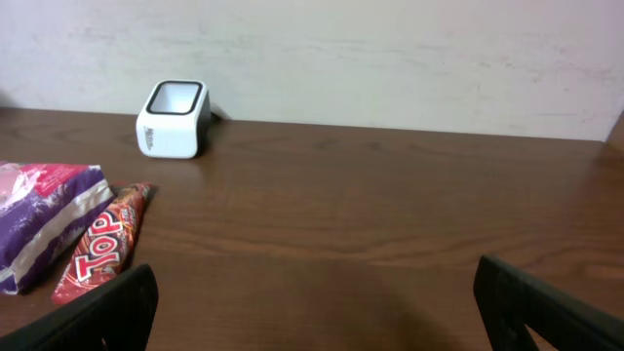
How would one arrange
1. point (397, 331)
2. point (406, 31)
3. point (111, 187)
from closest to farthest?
point (397, 331) → point (111, 187) → point (406, 31)

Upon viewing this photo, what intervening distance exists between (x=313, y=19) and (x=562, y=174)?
46.8 centimetres

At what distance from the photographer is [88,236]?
0.303 metres

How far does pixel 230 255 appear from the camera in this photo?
31.7 cm

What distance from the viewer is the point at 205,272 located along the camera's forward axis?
298 mm

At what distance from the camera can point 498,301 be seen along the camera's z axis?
0.085m

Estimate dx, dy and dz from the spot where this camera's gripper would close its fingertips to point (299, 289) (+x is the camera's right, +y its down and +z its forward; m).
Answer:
(-0.008, 0.069, 0.192)

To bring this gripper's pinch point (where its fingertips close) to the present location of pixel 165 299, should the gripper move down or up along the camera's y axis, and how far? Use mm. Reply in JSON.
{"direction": "down", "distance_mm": 74}

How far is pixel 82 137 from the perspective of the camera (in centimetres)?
52.4

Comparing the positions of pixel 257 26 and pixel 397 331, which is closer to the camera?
pixel 397 331

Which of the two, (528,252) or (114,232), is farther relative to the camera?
(528,252)

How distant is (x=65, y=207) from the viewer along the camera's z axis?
0.298 meters

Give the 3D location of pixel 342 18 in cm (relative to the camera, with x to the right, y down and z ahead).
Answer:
(5.5, -25.6, 51.7)

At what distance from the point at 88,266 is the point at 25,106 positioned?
549mm

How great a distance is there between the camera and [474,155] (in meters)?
0.531

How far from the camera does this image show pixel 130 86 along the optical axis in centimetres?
58.9

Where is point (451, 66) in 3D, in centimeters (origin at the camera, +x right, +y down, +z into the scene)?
(25.0, -18.8, 55.1)

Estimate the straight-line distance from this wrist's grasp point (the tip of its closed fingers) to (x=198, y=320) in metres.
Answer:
0.203

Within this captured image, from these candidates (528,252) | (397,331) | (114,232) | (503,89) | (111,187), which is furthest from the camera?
(503,89)

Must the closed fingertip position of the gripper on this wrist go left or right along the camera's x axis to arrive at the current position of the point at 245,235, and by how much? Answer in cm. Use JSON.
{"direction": "left", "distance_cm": 6.9}

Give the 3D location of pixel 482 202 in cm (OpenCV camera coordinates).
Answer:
(22.9, 3.7, 41.7)

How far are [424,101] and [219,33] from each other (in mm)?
384

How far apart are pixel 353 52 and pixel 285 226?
13.51 inches

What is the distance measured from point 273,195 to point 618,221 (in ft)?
1.427

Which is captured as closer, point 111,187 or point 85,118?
point 111,187

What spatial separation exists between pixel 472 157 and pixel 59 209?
21.96 inches

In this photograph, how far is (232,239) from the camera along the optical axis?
1.107 ft
